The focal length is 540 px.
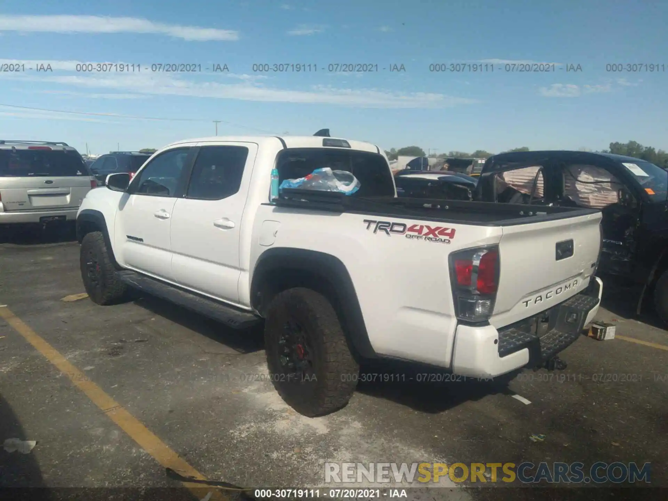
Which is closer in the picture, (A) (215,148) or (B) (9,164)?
(A) (215,148)

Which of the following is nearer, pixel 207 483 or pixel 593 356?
pixel 207 483

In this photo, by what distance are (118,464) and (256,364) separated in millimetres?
1635

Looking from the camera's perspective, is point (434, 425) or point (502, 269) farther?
point (434, 425)

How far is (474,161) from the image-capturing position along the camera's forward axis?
26.2 meters

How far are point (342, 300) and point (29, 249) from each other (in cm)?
890

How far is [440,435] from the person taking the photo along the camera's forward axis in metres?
3.48

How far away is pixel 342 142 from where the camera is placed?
184 inches

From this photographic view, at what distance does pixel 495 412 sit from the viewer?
3.81 metres

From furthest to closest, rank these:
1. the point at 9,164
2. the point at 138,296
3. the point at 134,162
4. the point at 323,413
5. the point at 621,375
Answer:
1. the point at 134,162
2. the point at 9,164
3. the point at 138,296
4. the point at 621,375
5. the point at 323,413

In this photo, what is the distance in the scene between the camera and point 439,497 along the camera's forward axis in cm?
287

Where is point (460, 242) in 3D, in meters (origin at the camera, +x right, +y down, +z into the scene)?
(0.66, -0.04, 2.80)

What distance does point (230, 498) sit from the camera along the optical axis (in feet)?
9.25

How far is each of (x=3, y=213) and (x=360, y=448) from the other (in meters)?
8.72

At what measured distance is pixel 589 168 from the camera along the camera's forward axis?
630 centimetres

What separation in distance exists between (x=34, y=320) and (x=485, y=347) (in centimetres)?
493

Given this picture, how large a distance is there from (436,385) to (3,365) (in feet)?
11.8

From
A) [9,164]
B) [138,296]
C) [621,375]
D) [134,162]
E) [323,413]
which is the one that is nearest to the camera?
[323,413]

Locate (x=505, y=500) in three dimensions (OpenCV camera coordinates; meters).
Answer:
(0.91, 1.33, 2.86)

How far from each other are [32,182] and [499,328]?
9.27 m

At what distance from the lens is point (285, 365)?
378 cm

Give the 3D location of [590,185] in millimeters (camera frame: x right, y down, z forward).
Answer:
(3006, -760, 6293)

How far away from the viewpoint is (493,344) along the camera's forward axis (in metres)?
2.87
